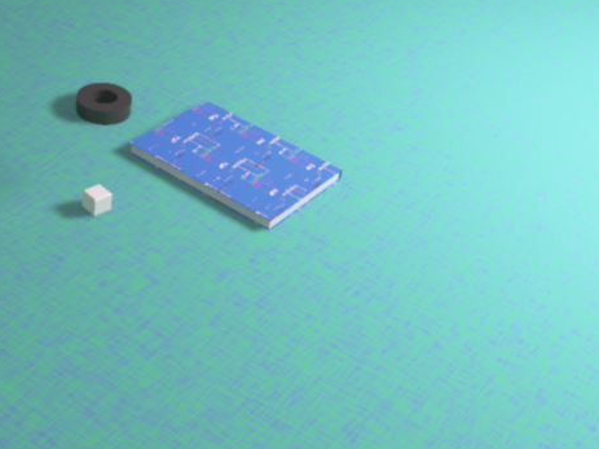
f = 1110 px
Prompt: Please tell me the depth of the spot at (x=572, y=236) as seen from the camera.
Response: 1.26 meters

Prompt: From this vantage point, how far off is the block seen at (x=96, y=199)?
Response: 1.15 meters

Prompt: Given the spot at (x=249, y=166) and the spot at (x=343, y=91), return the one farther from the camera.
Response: the spot at (x=343, y=91)

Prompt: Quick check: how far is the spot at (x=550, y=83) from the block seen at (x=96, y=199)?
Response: 0.70 meters

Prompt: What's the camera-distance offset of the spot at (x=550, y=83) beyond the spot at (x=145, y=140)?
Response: 0.28 meters

